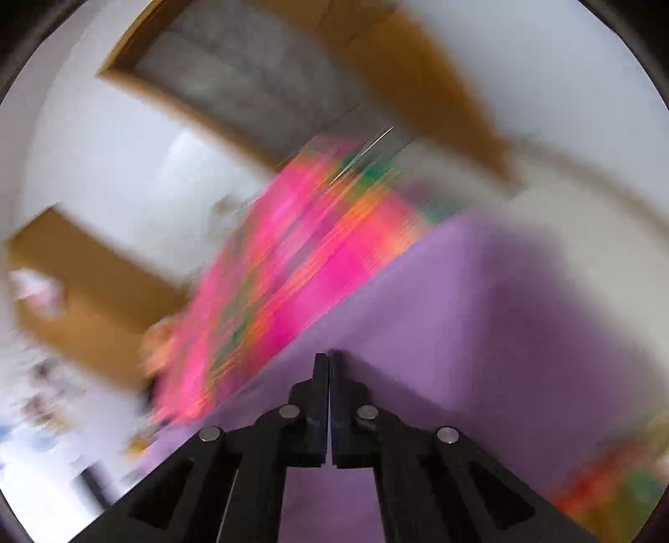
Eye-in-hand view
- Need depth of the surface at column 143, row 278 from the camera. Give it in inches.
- 52.2 in.
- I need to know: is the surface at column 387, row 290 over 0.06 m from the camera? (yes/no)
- Yes.
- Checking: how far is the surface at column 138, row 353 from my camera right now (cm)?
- 115.0 cm.
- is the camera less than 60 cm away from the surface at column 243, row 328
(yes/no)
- Yes.
